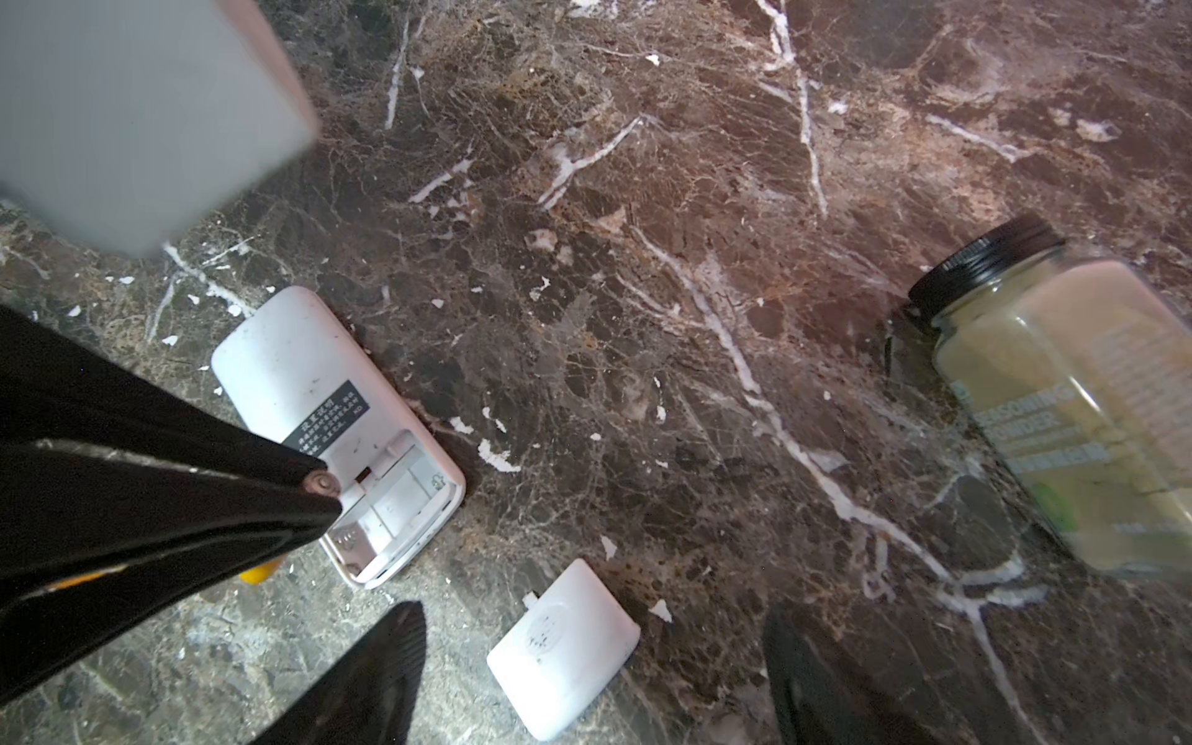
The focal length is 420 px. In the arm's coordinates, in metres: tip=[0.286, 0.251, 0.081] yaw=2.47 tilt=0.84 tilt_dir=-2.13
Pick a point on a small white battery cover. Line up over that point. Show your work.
Small white battery cover: pixel (568, 645)
Spot straight below the gripper: (607, 599)
Error right in the picture ~ -0.014 m
Error up in the picture ~ -0.014 m
Picture right, in the arm's axes = (cos(yaw), sin(yaw)) = (cos(2.47), sin(2.47)) = (-0.783, 0.622)
Picture up, in the arm's axes = (-sin(yaw), cos(yaw)) = (-0.622, -0.783)
Move = error right * picture right + error up * picture up = -0.014 * (-0.783, 0.622) + (-0.014) * (-0.622, -0.783) = (0.020, 0.002) m
Target = tip + move = (0.286, 0.251) + (0.020, 0.002) = (0.306, 0.253) m
Distance to move = sqrt(0.020**2 + 0.002**2) = 0.02010 m
Lined up before moving (within 0.02 m)? 0.02010 >= 0.02, so no
